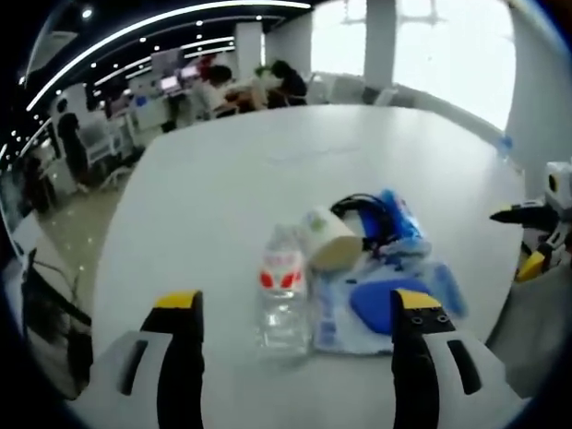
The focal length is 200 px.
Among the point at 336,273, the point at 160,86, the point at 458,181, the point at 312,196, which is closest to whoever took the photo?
the point at 336,273

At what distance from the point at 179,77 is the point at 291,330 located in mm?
3451

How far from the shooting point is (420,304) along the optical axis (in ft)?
0.27

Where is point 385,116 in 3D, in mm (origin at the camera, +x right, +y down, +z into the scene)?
(566, -565, 924)

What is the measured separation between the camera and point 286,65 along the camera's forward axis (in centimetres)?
202.6

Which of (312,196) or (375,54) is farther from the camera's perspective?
(375,54)

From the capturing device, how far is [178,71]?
2.09 meters

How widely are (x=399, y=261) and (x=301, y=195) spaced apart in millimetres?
217

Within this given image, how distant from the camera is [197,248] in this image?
0.936 feet

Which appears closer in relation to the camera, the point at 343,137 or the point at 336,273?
the point at 336,273

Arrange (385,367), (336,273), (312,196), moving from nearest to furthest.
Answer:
(385,367)
(336,273)
(312,196)

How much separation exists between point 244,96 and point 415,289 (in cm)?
249.6

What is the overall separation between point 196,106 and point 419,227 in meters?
2.90

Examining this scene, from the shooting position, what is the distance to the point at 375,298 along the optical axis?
20.4 cm

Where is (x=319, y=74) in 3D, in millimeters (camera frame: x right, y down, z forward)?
(618, -2715, 3053)

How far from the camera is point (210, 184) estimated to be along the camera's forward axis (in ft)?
1.37

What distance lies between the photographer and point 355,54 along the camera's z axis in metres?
2.41

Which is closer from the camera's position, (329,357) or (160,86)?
(329,357)

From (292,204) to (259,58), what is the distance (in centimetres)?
584.7

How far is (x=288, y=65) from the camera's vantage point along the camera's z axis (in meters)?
2.03

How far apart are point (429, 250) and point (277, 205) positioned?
28.3 cm

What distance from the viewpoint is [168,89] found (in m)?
2.15

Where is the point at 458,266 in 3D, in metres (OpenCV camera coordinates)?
(0.288, 0.090, 0.227)
